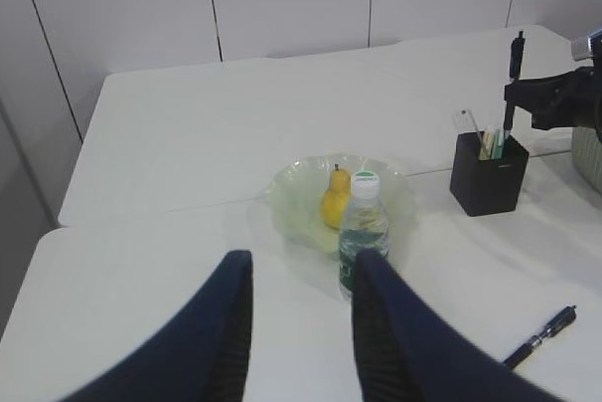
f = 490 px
would 70 cm of forward travel leave the gripper short of the bottle
No.
am i left of the bottle
Yes.
